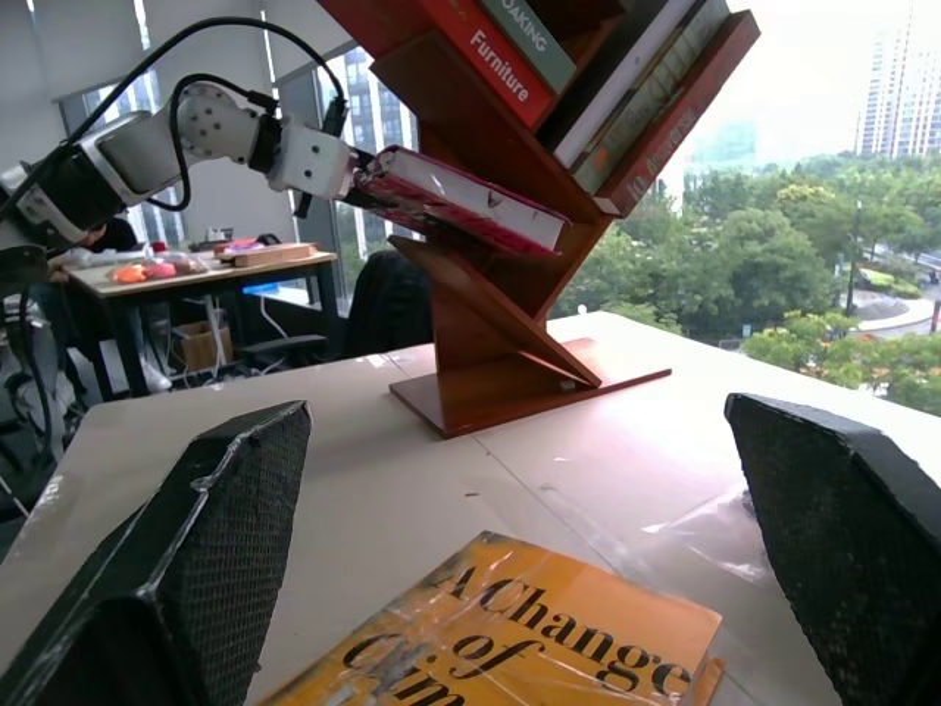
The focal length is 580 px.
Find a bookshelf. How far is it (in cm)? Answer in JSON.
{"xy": [547, 375], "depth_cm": 68.6}
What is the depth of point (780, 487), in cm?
8.5
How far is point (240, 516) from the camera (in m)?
0.073
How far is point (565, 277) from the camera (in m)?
0.596
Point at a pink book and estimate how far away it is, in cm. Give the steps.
Location: (430, 194)
Edges: (365, 170), (553, 249)
Size in pixels = sqrt((553 - 365)^2 + (249 - 170)^2) = 204 px
Physical size: about 18.0 cm
Distance = focal length * physical size / size in pixels = 580 * 18.0 / 204 = 51.2 cm
